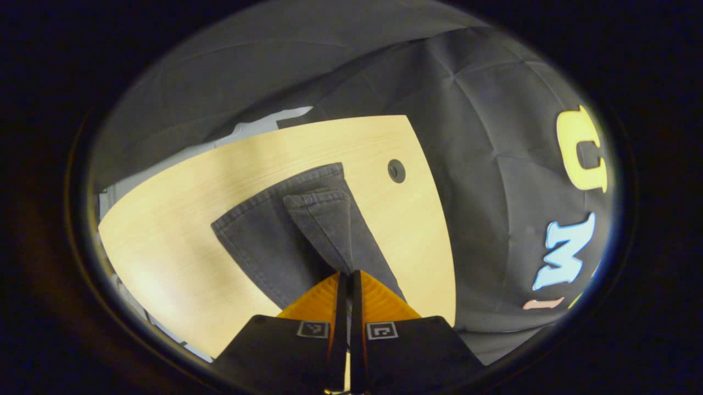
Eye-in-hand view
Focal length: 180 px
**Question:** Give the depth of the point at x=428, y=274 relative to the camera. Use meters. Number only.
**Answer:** 0.498

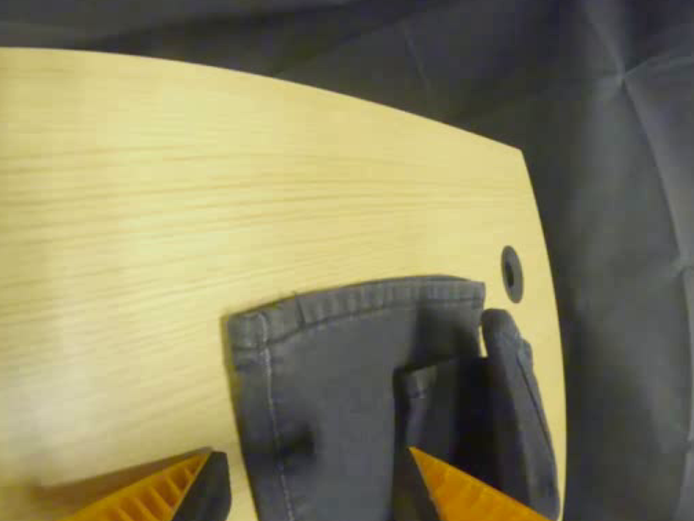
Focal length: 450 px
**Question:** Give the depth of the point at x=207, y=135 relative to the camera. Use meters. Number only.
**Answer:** 0.191

